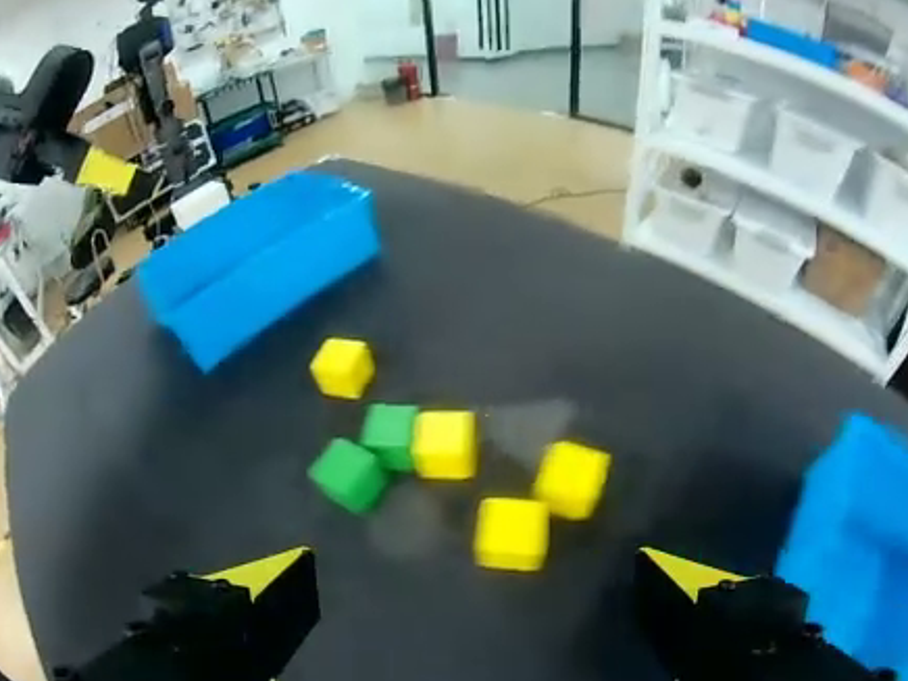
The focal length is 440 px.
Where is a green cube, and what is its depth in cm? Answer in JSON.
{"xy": [348, 477], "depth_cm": 24.0}
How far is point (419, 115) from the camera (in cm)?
291.5
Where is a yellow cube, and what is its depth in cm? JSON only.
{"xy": [571, 477], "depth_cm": 23.4}
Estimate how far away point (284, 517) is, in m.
0.256
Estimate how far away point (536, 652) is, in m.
0.203
